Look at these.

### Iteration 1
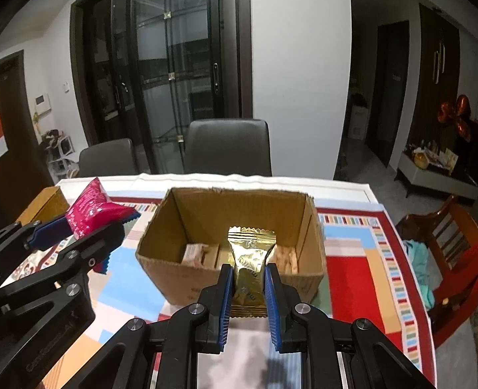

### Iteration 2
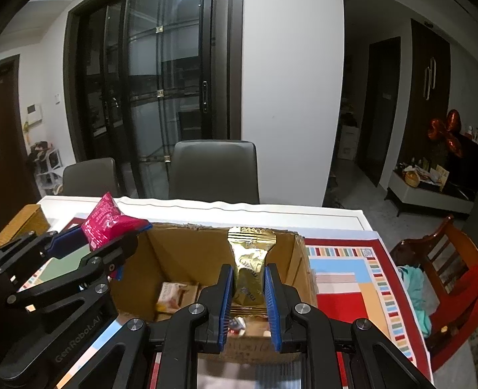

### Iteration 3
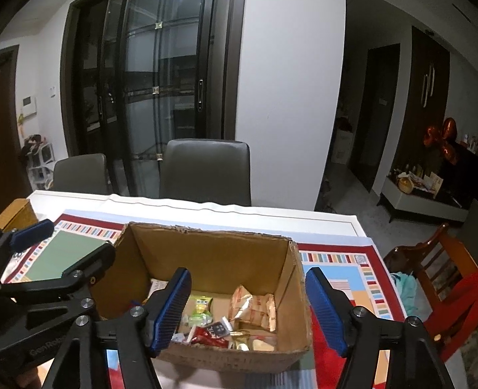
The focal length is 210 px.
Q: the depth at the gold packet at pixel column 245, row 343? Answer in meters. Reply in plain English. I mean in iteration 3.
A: It's roughly 0.240 m from the lens.
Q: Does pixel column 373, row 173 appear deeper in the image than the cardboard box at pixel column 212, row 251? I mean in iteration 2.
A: Yes.
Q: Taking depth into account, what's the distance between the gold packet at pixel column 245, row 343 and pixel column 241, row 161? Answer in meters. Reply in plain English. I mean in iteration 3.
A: I'd say 0.655 m.
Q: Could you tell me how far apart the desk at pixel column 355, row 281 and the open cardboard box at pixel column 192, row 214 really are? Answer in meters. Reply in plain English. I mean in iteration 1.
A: Around 0.335 m, point to point.
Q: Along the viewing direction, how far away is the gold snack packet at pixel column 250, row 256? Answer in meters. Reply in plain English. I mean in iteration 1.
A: The camera is 0.113 m from the gold snack packet at pixel column 250, row 256.
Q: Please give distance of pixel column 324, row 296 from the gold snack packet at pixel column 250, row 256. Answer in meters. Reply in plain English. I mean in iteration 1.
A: I'd say 0.281 m.
